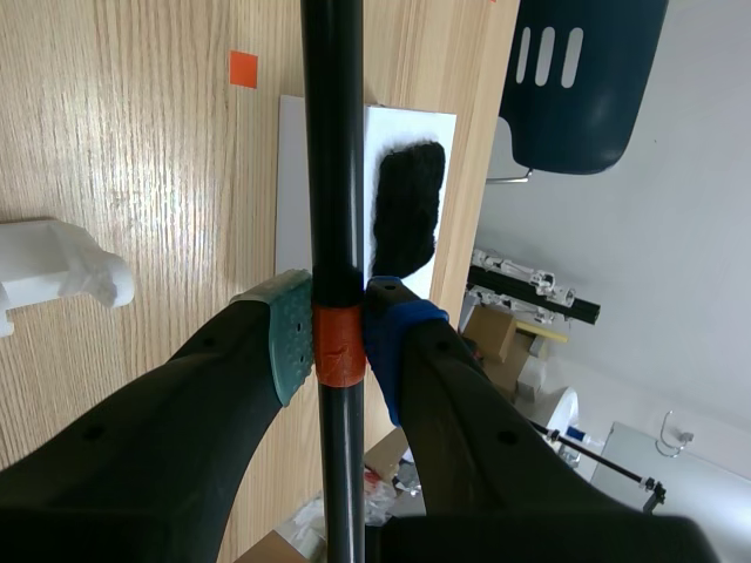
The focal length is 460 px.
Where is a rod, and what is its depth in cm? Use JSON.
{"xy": [332, 24], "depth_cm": 9.7}
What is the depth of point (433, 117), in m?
0.32
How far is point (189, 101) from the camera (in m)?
0.26
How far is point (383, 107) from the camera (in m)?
0.28
